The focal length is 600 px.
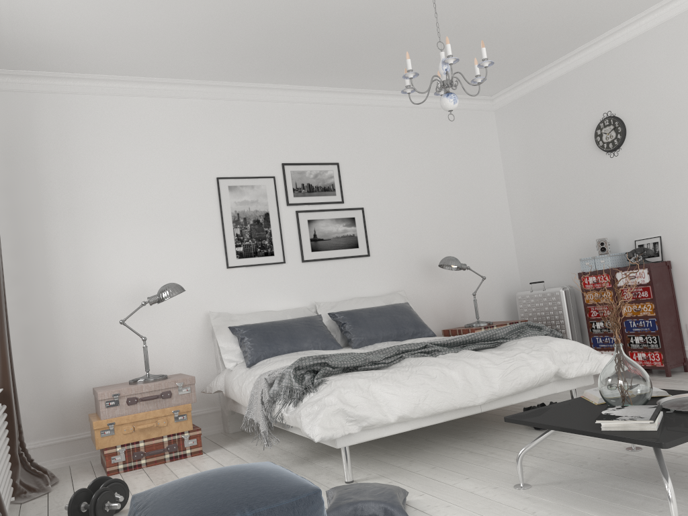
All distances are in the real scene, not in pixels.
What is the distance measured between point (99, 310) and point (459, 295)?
11.5 ft

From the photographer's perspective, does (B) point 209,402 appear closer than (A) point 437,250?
Yes

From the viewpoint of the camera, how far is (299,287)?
5474mm

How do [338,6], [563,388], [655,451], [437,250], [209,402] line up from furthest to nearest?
[437,250]
[209,402]
[338,6]
[563,388]
[655,451]

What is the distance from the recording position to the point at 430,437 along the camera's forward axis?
3.85m

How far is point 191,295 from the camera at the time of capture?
16.5ft

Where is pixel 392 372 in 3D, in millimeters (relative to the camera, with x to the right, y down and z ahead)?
(272, 639, 3321)

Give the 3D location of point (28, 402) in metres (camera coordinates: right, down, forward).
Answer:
(-2.33, 1.06, 4.40)

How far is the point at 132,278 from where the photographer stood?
4837mm

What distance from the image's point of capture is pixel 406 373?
3.30m

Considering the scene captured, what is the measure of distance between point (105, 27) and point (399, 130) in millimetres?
3056

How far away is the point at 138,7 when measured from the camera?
3.91m

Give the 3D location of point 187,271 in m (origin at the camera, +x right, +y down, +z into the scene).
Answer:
(-1.32, 0.12, 5.04)

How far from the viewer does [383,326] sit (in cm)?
504

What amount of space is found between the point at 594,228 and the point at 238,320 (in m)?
3.46

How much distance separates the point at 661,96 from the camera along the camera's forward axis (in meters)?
5.01

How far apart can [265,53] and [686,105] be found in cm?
344

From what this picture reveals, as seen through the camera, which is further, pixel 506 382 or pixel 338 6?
pixel 338 6

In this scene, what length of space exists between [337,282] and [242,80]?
2.03 meters

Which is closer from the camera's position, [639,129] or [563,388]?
[563,388]

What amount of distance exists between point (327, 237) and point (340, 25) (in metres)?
1.94

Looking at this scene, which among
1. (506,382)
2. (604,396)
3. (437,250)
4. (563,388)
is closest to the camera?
(604,396)

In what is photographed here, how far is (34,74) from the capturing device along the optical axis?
464 cm
